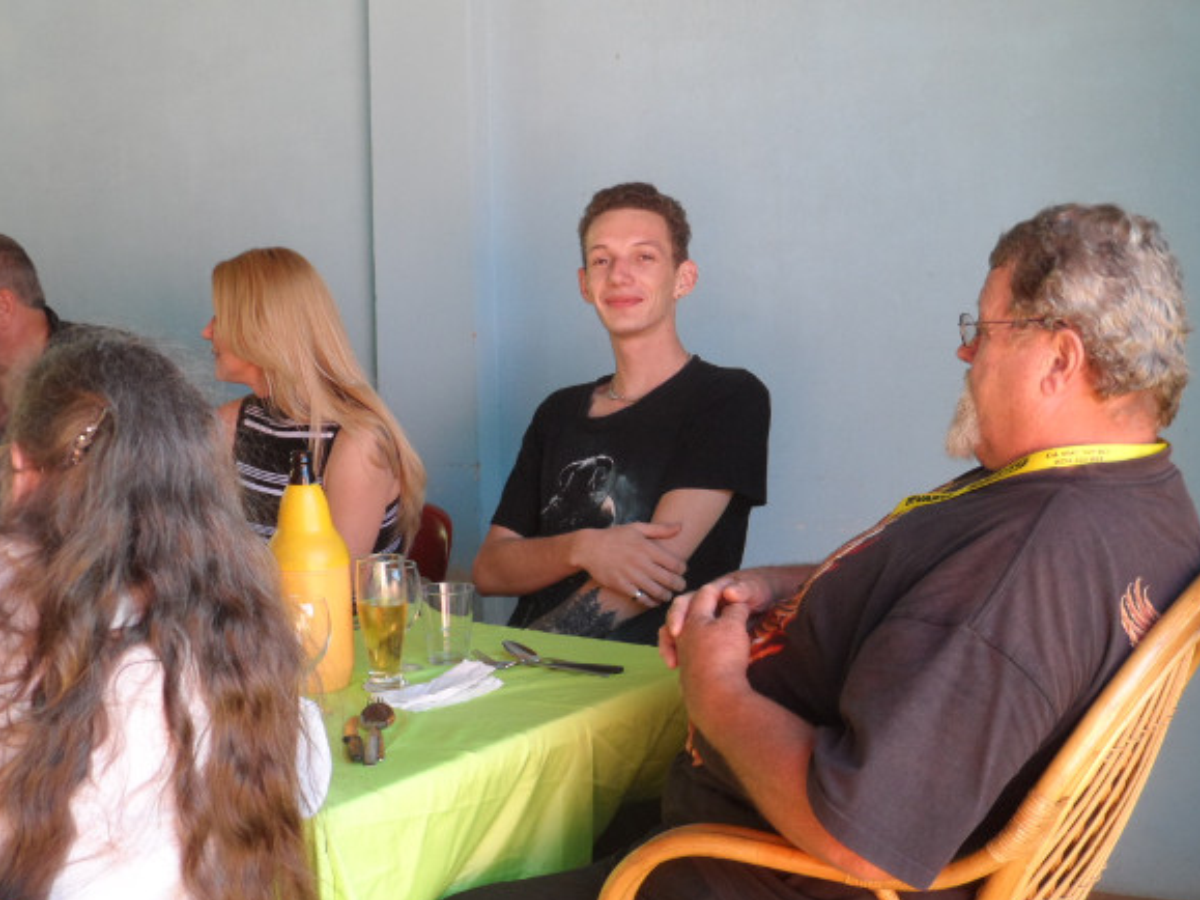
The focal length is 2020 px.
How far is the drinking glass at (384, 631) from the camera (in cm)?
249.2
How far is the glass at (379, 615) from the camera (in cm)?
249.2
